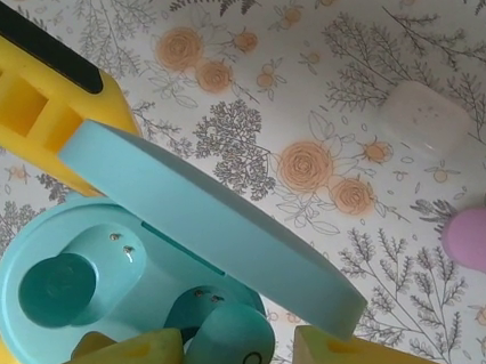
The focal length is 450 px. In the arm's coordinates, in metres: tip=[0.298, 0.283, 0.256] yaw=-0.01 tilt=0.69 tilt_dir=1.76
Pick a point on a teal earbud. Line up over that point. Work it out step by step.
Teal earbud: pixel (231, 349)
Spot straight below the gripper: (237, 347)
Offset right in the picture ≈ 0.001 m
Offset up in the picture ≈ 0.001 m
Picture right, in the arm's axes = (cos(yaw), sin(yaw)) = (cos(-0.01), sin(-0.01)) = (1.000, -0.010)
Picture up, in the arm's axes = (-sin(yaw), cos(yaw)) = (0.010, 1.000)
Move = offset right × picture right + offset up × picture up = 0.001 × (1.000, -0.010) + 0.001 × (0.010, 1.000) = (0.001, 0.001) m
New position = tip + move = (0.298, 0.283) + (0.001, 0.001) = (0.299, 0.284) m
Distance to move = √(0.001² + 0.001²) = 0.001 m
Already lined up (within 0.02 m)? 0.001 < 0.02, so yes
